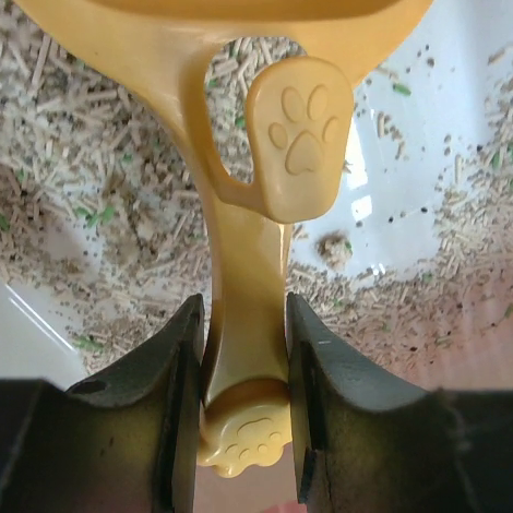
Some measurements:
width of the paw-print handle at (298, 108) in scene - 0.020 meters
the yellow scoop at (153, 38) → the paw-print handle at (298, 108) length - 0.031 meters
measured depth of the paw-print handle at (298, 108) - 0.083 meters
